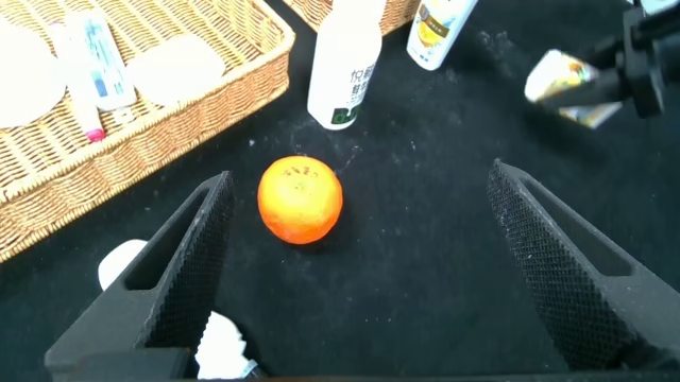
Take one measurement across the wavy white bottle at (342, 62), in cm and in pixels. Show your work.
True size ≈ 5.8 cm
Opposite edges: (313, 58), (374, 67)
Apparent size = sqrt((374 - 313)^2 + (67 - 58)^2) = 62 px
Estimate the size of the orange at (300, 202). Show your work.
True size ≈ 7.2 cm
Opposite edges: (300, 156), (300, 243)
Apparent size = 243 - 156 = 87 px
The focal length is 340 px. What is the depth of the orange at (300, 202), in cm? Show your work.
Depth = focal length * true size / apparent size = 340 * 7.2 / 87 = 28.1 cm
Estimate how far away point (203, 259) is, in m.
0.093
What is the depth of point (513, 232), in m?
0.108
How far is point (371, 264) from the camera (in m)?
0.321
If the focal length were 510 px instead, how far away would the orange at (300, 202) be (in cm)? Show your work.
Depth = focal length * true size / apparent size = 510 * 7.2 / 87 = 42.2 cm
